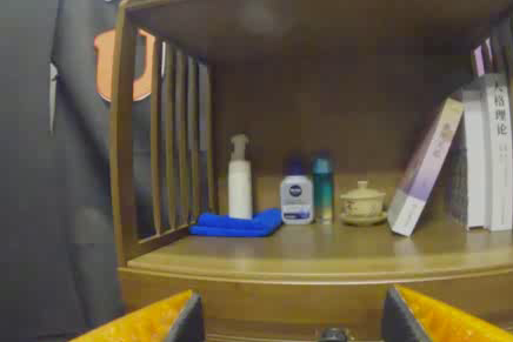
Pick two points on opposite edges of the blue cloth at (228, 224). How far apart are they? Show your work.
True size ≈ 14.7 cm
Edge pixels: (190, 227), (280, 221)
Size in pixels = √((280 − 190)² + (227 − 221)²) = 90 px
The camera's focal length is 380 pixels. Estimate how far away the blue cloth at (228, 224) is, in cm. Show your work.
Distance = focal length × true size ÷ size in pixels = 380 × 14.7 ÷ 90 = 62.1 cm
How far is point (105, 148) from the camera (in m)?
1.075
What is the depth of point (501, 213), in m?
0.500
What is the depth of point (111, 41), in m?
1.122
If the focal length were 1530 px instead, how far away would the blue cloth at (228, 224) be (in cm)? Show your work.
Distance = focal length × true size ÷ size in pixels = 1530 × 14.7 ÷ 90 = 249.9 cm
